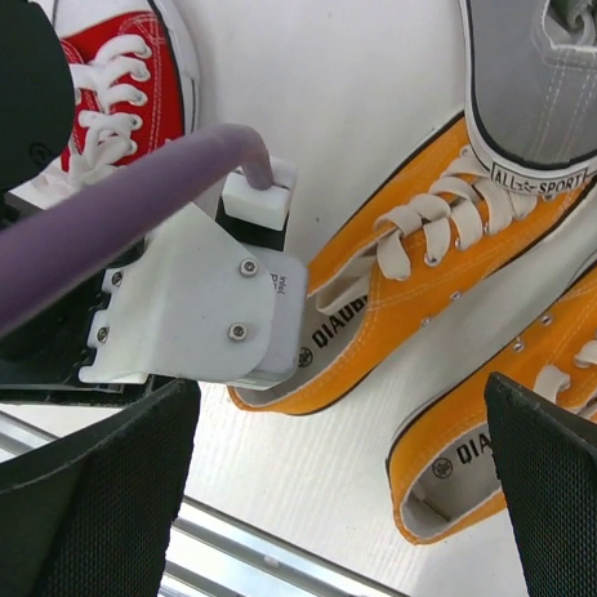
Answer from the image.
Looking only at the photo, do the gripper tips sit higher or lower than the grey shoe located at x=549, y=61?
lower
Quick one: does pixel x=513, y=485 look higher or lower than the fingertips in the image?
lower
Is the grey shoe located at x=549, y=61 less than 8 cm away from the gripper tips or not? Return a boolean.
false
